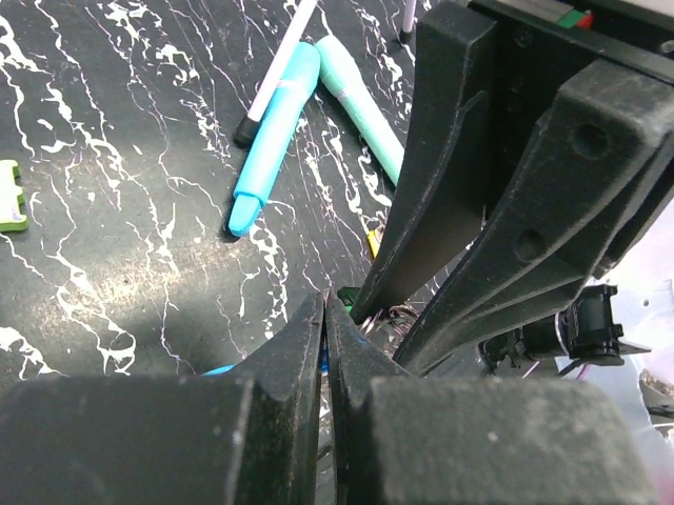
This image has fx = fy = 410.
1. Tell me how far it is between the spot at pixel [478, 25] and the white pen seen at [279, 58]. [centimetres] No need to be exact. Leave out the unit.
31
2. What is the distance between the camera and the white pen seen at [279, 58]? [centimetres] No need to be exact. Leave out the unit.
38
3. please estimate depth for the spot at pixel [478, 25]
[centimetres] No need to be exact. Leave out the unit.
10
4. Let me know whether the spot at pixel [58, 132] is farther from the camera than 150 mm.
yes
